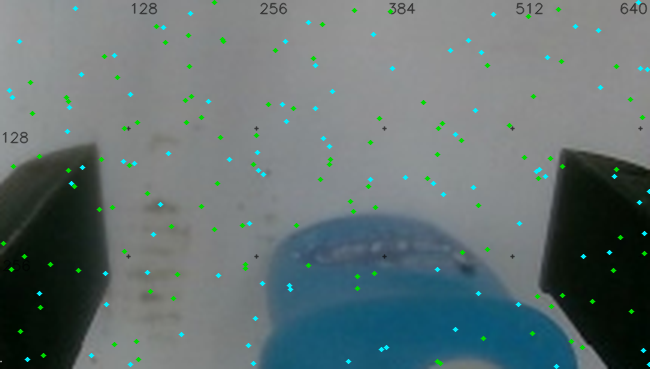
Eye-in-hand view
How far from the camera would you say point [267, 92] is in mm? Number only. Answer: 320
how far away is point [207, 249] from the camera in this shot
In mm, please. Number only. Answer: 325
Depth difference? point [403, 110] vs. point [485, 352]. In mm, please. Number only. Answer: 165
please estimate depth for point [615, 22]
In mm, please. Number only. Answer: 327
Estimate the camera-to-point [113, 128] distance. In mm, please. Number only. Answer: 317
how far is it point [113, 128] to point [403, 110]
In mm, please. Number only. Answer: 143
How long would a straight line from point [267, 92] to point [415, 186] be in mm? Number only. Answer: 86
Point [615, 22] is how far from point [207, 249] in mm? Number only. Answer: 226
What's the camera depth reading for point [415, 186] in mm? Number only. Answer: 328
